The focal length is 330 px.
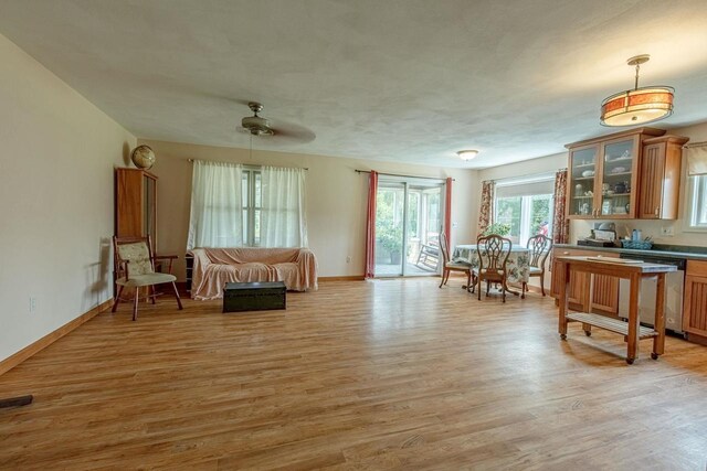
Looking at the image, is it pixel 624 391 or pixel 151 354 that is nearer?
pixel 624 391

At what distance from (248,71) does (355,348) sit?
2.57 meters

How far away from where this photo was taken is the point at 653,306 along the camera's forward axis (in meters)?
3.59

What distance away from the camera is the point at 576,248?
4.44m

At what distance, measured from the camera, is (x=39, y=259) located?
276 centimetres

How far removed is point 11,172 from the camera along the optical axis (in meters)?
2.42

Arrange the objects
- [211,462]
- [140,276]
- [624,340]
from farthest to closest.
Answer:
[140,276] → [624,340] → [211,462]

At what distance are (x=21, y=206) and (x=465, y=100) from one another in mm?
3907

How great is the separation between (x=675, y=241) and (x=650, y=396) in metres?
2.72

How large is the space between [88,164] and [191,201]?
185 centimetres

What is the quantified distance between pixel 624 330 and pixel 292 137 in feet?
12.6

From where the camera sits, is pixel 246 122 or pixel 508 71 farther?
pixel 246 122

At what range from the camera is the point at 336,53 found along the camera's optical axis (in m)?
2.37

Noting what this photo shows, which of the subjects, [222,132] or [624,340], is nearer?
[624,340]

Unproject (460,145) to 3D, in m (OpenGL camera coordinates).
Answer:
(1.64, 1.40, -5.02)

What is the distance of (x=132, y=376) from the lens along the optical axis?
237 centimetres

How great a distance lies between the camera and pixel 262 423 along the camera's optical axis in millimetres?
1875

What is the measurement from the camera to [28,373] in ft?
7.80

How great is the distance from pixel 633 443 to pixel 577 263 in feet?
6.22

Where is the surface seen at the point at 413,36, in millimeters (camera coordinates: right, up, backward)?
(392, 1295, -2121)

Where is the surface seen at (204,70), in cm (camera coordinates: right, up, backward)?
(-122, 136, -268)

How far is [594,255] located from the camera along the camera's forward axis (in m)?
4.14

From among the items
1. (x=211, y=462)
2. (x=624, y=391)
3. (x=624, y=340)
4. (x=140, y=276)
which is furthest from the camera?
(x=140, y=276)
